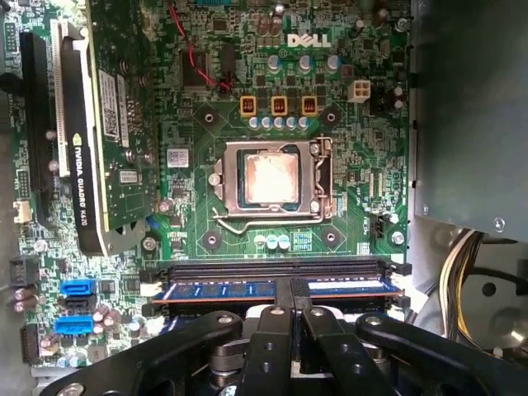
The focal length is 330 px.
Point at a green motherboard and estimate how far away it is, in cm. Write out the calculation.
Location: (270, 156)
Edge pixels: (15, 169), (407, 169)
Size in pixels = 407 - 15 = 392 px
Real size ≈ 24.2 cm
Depth = focal length · real size / size in pixels = 330 · 24.2 / 392 = 20.4 cm
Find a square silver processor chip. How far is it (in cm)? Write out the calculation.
Location: (270, 172)
Edge pixels: (245, 177), (298, 177)
Size in pixels = 298 - 245 = 53 px
Real size ≈ 3.2 cm
Depth = focal length · real size / size in pixels = 330 · 3.2 / 53 = 19.9 cm
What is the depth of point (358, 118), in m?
0.202
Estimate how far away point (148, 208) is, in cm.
17.5
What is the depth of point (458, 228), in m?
0.218
